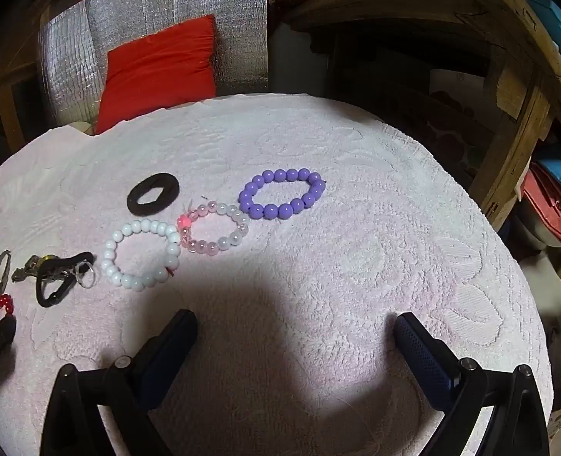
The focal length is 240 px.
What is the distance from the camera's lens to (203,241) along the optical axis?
141 millimetres

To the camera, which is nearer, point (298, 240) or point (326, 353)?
point (326, 353)

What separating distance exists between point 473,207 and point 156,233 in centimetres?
27.6

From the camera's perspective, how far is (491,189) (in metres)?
0.260

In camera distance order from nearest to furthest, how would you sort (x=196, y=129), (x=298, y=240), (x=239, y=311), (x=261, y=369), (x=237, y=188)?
(x=261, y=369) < (x=239, y=311) < (x=298, y=240) < (x=237, y=188) < (x=196, y=129)

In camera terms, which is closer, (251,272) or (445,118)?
(251,272)

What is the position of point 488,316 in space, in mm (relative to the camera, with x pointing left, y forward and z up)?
(-130, 97, -53)

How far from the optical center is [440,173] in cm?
21.0

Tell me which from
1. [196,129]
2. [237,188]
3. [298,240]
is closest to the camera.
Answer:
[298,240]

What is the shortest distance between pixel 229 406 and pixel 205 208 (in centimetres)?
12.5

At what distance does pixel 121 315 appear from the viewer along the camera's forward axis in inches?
4.14

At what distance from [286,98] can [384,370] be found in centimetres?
41.0

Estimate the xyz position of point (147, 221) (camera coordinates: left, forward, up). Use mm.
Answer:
(98, 155, 6)

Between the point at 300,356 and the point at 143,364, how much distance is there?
2.57 inches

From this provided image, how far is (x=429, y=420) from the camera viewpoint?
63 millimetres

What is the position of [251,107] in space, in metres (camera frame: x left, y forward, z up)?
(0.048, 0.338, 0.190)

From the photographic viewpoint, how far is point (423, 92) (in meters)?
0.466

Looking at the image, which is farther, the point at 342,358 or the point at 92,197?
the point at 92,197

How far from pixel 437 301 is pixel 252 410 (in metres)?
0.112

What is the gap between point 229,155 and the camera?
0.218 metres

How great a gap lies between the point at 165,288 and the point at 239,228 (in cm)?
5.9

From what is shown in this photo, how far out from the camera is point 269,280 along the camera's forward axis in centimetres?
12.1

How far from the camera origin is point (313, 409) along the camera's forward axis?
75 mm
